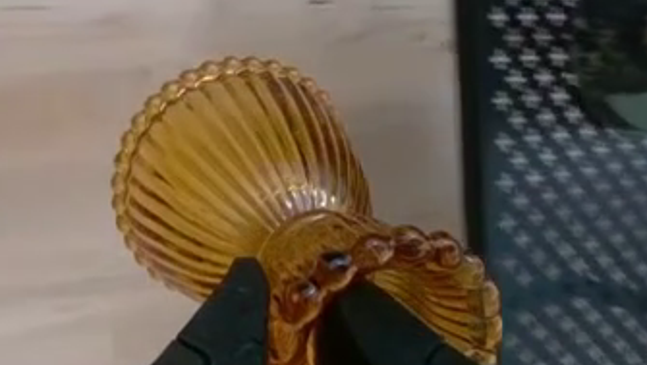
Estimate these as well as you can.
Please tell me the depth of point (x=532, y=192) as seen from the camera. approx. 272 millimeters
Given point (x=39, y=55) and point (x=174, y=242), return the one farther from the camera. point (x=39, y=55)
What's the depth to point (x=547, y=277)? approx. 280 millimeters
What's the camera's distance to point (x=97, y=362)? approx. 317 millimeters
how far away is point (x=76, y=302) from the camera in this shot approx. 309 millimeters
